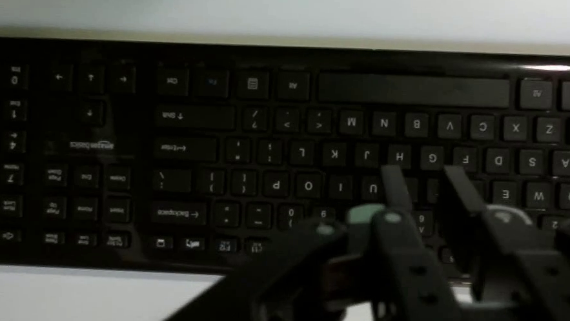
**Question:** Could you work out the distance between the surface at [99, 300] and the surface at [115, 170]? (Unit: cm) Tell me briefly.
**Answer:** About 8.9 cm.

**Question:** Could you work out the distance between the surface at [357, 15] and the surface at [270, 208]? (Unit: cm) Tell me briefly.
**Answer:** About 12.8 cm.

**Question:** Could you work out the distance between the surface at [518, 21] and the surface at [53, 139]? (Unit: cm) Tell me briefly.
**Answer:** About 28.7 cm.

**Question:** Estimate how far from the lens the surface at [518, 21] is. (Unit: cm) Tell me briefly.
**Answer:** Roughly 27.1 cm.

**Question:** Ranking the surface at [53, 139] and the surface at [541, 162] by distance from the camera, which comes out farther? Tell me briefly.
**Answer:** My answer is the surface at [53, 139].

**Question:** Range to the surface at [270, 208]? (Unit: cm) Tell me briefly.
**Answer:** It's roughly 27.9 cm from the lens.

